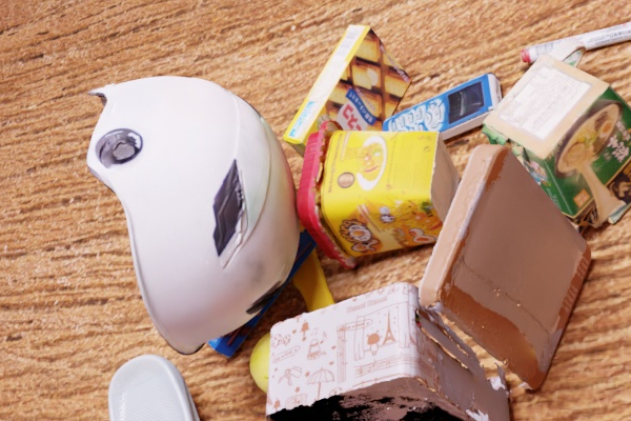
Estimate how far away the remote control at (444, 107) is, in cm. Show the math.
Edge pixels: (383, 130), (498, 79)
Actual span across the view ≈ 12.3 cm
Apparent span = √((498 − 383)² + (130 − 79)²) = 126 px
Focal length ≈ 970 px
Distance = focal length × actual span ÷ apparent span = 970 × 12.3 ÷ 126 = 94.7 cm
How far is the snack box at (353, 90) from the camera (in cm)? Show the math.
Edge pixels: (373, 30), (298, 154)
Actual span across the view ≈ 14.6 cm
Apparent span = √((373 − 298)² + (154 − 30)²) = 145 px
Distance = focal length × actual span ÷ apparent span = 970 × 14.6 ÷ 145 = 97.7 cm
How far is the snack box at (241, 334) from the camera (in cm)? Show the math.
Edge pixels: (313, 239), (217, 353)
Actual span across the view ≈ 15.1 cm
Apparent span = √((313 − 217)² + (353 − 239)²) = 149 px
Distance = focal length × actual span ÷ apparent span = 970 × 15.1 ÷ 149 = 98.3 cm
